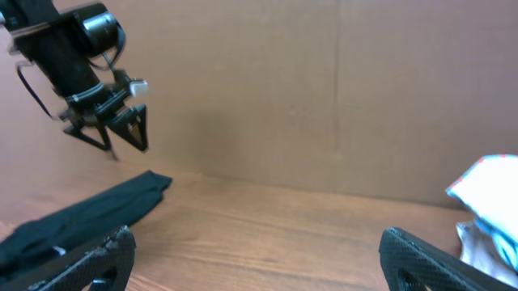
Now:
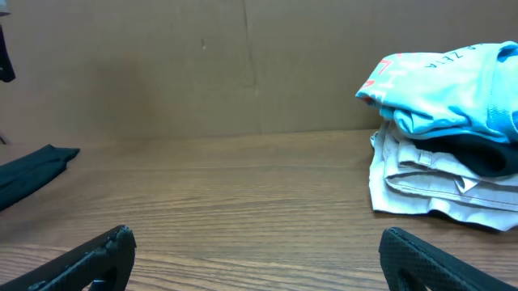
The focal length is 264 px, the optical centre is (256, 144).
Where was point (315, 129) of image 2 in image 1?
[393, 198]
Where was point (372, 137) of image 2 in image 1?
[460, 227]
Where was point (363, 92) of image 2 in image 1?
[454, 193]
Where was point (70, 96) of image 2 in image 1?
[171, 134]
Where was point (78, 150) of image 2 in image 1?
[171, 180]
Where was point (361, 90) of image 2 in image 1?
[452, 190]
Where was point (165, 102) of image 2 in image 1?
[249, 150]
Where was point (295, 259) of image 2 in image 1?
out of view
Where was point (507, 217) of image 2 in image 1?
out of view
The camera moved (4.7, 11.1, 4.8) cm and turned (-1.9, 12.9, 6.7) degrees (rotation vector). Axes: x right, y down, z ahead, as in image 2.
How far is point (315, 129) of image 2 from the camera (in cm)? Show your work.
In image 1: (393, 198)
Lens distortion: small
With the camera's turn undone = (393, 198) rotated by (1.9, -12.9, -6.7) degrees = (328, 173)
Shift in y = 173 − 129 = 44 px
Pixels from centre = 173 − 144 = 29 px
Depth = (focal length × move down − pixels from centre × move ahead) / shift = (264 × 11.1 − 29 × 4.8) / 44 = (2930.4 − 139.2) / 44 = 2791.2 / 44 = 63.4 cm
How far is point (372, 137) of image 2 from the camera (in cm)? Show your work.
In image 1: (460, 227)
Lens distortion: small
With the camera's turn undone = (460, 227) rotated by (1.9, -12.9, -6.7) degrees = (383, 190)
Shift in y = 190 − 137 = 53 px
Pixels from centre = 190 − 144 = 46 px
Depth = (focal length × move down − pixels from centre × move ahead) / shift = (264 × 11.1 − 46 × 4.8) / 53 = (2930.4 − 220.8) / 53 = 2709.6 / 53 = 51.1 cm
